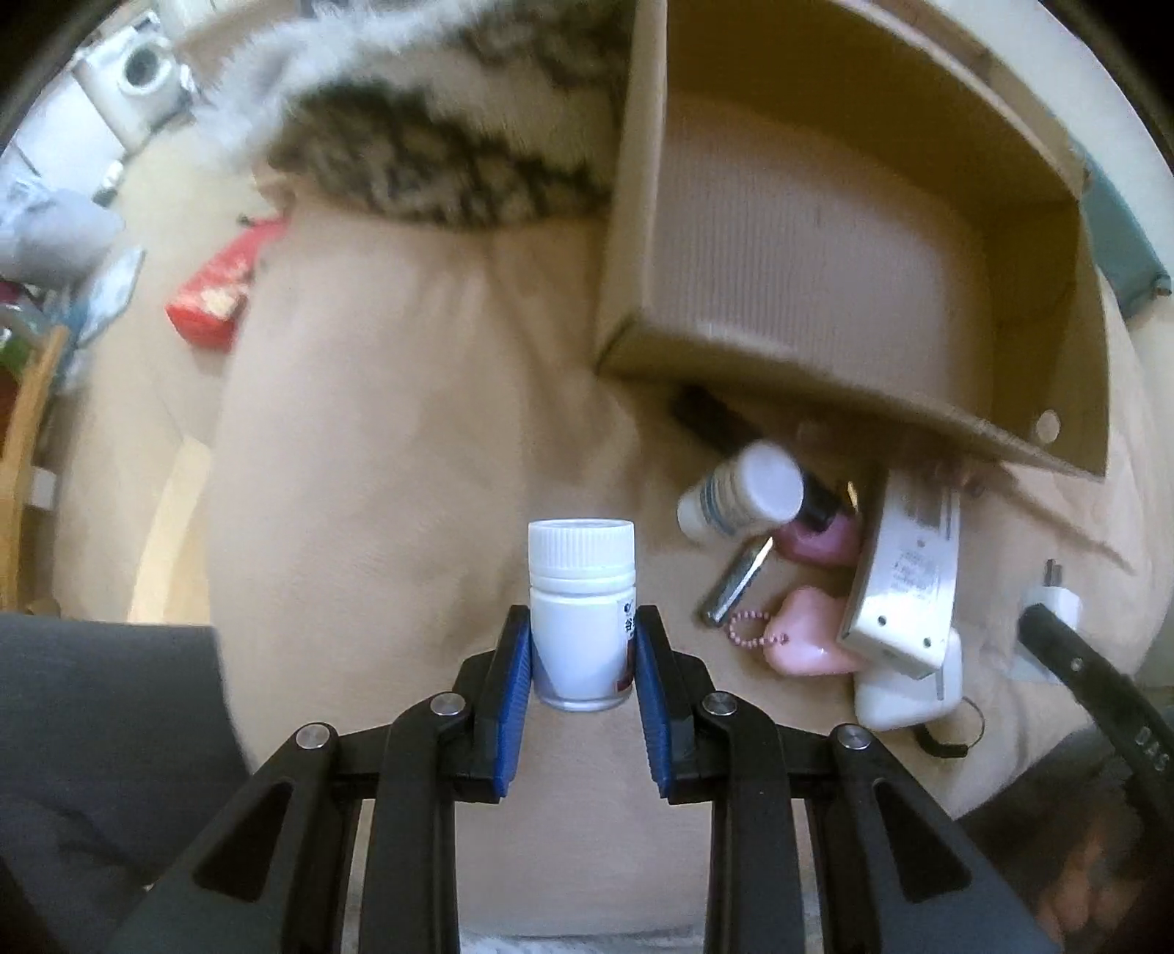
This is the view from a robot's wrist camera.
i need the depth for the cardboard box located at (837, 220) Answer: 16.4 cm
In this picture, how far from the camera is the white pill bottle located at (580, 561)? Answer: 9.8 cm
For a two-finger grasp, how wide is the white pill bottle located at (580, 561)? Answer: 2.4 cm
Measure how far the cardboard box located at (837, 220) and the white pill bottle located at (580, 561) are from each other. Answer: 20.5 cm
